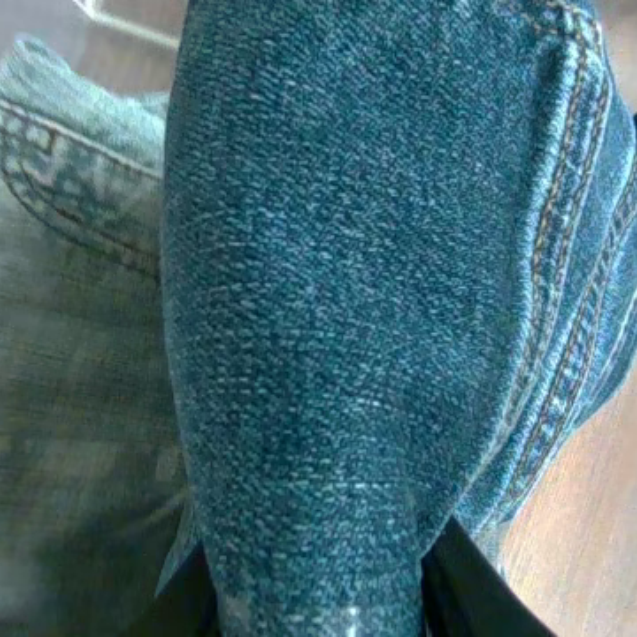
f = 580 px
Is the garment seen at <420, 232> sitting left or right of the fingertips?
Right
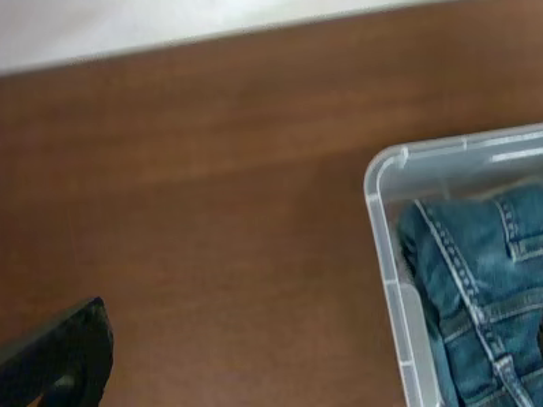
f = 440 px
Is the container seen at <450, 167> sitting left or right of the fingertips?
Right
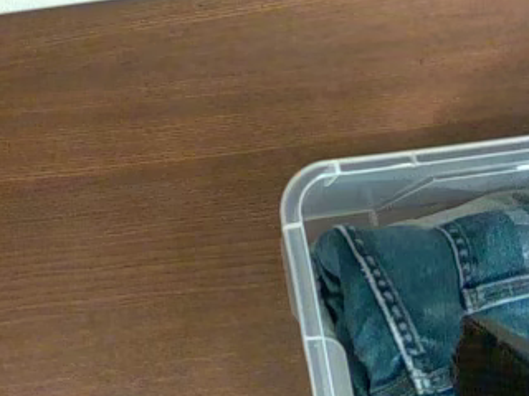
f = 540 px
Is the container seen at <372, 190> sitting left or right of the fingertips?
Right
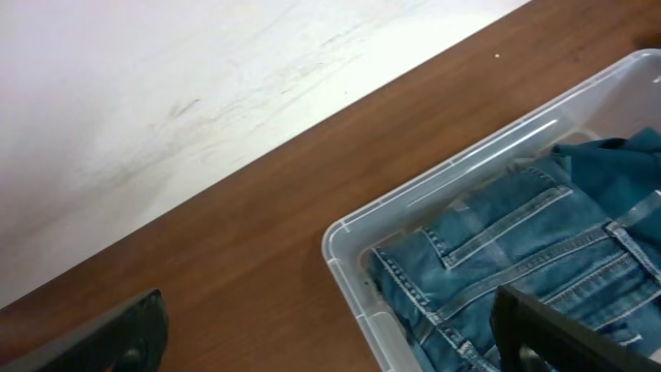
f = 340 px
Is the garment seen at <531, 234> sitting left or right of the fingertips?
Right
